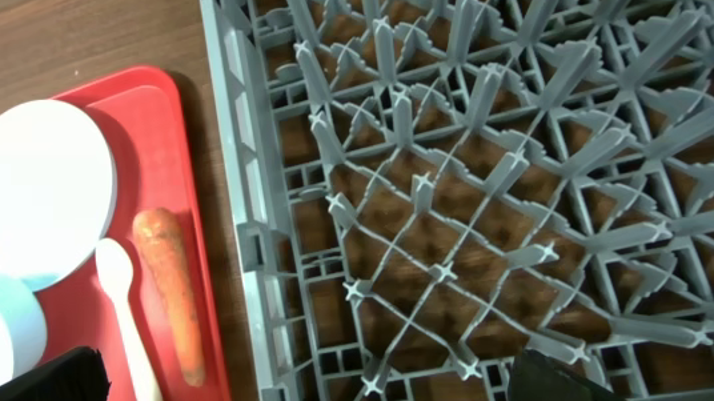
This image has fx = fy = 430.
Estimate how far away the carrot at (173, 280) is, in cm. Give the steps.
Physical size: about 13.1 cm
Edges: (148, 210), (204, 364)
Size in the image = sqrt((204 - 148)^2 + (364 - 210)^2) = 164 px
Depth = focal length * physical size / size in the image = 430 * 13.1 / 164 = 34.3 cm
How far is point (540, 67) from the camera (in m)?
0.319
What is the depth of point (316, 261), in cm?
32.8
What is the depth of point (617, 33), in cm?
30.5
